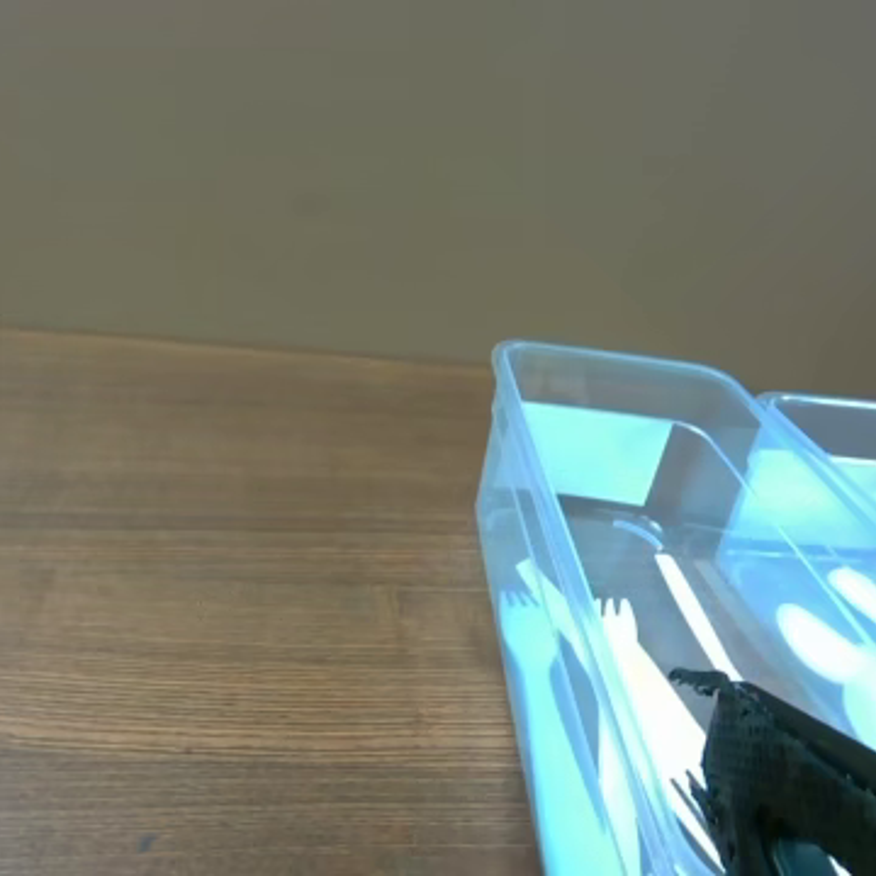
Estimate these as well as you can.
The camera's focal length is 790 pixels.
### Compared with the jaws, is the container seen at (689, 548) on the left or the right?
right

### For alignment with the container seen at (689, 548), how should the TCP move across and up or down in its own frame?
right 20.1 centimetres and down 17.8 centimetres

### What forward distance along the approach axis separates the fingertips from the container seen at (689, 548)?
30.2 centimetres

